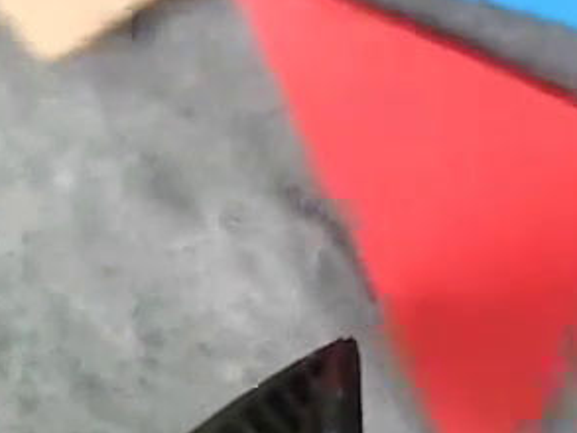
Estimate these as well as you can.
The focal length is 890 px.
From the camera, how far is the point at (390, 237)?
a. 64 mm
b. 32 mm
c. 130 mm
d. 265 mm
c
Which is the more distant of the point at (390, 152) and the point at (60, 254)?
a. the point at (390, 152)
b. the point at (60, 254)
b
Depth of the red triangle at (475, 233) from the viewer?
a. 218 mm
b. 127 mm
b
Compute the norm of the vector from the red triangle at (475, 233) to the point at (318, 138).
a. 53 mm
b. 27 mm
b
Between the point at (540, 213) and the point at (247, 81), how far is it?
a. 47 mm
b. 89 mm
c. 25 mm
a
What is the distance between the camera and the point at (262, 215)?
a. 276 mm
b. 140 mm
b
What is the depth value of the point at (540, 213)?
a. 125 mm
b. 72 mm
a
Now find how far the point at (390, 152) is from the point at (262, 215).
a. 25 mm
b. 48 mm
a
